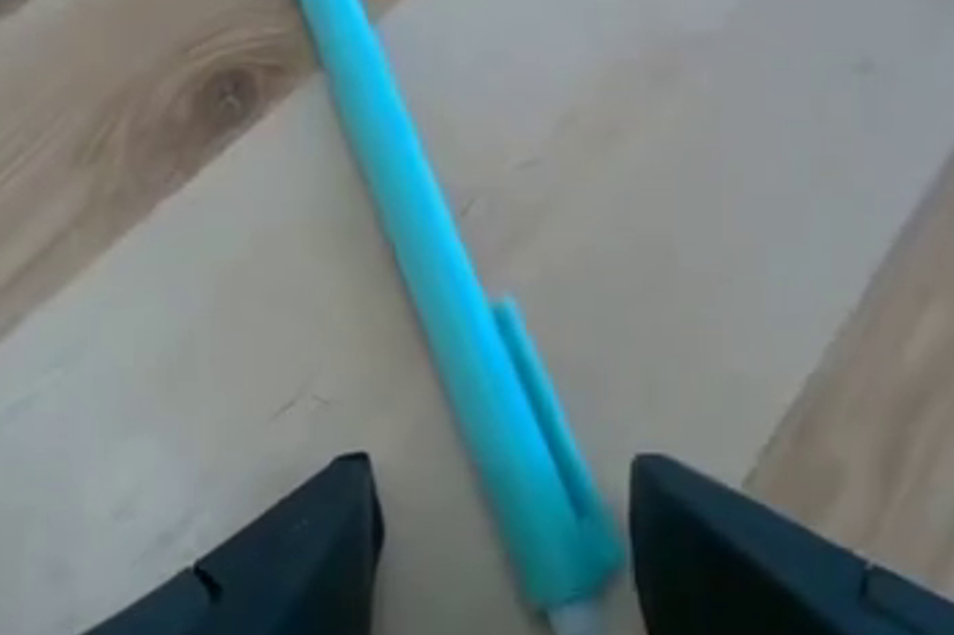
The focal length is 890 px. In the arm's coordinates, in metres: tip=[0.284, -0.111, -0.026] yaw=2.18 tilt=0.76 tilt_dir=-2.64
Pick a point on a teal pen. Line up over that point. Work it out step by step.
Teal pen: pixel (412, 235)
Where the gripper would land: (504, 502)
Error right in the picture ≈ -0.013 m
Error up in the picture ≈ 0.025 m
Picture right, in the arm's axes = (cos(yaw), sin(yaw)) = (cos(2.18), sin(2.18)) = (-0.572, 0.820)
Picture up, in the arm's axes = (-sin(yaw), cos(yaw)) = (-0.820, -0.572)
Move = error right × picture right + error up × picture up = -0.013 × (-0.572, 0.820) + 0.025 × (-0.820, -0.572) = (-0.013, -0.025) m
New position = tip + move = (0.284, -0.111) + (-0.013, -0.025) = (0.271, -0.136) m
Distance to move = √((-0.013)² + (-0.025)²) = 0.028 m
Lined up before the move (within 0.02 m)? 0.028 ≥ 0.02, so no
